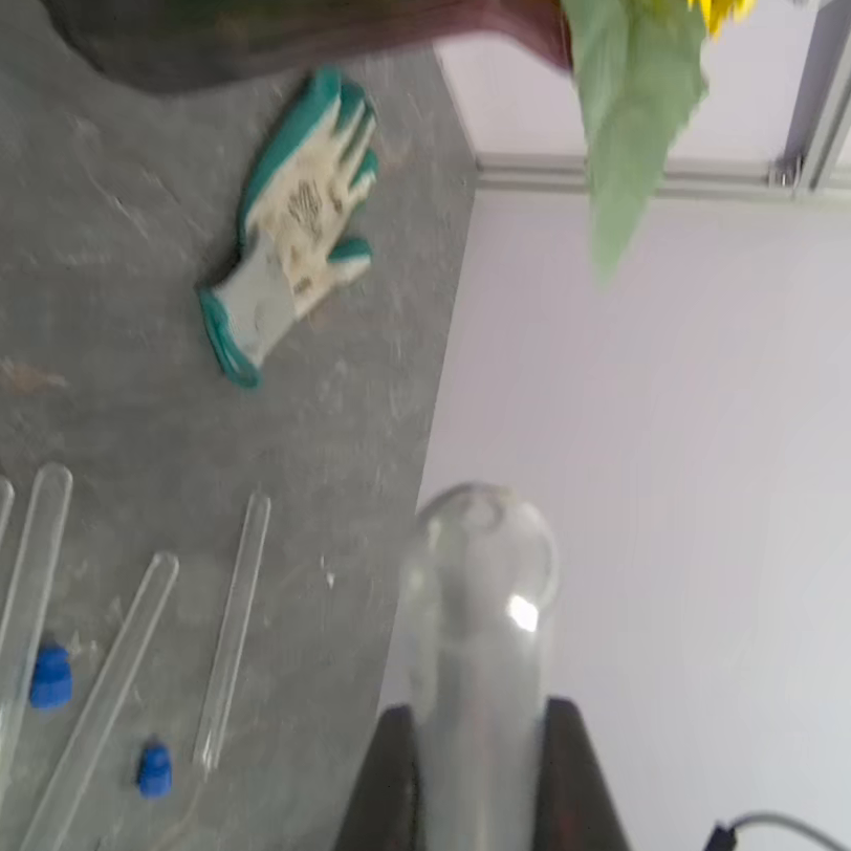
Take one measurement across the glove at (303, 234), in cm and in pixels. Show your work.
Actual size: about 20.5 cm
Edge pixels: (238, 383), (365, 96)
Size in pixels = sqrt((365 - 238)^2 + (383 - 96)^2) = 314 px
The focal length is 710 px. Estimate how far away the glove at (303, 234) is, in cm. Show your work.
Depth = focal length * actual size / size in pixels = 710 * 20.5 / 314 = 46.4 cm
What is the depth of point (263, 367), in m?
0.447
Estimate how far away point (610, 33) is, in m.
0.204
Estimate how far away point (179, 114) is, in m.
0.352
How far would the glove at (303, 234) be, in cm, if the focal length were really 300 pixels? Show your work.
Depth = focal length * actual size / size in pixels = 300 * 20.5 / 314 = 19.6 cm
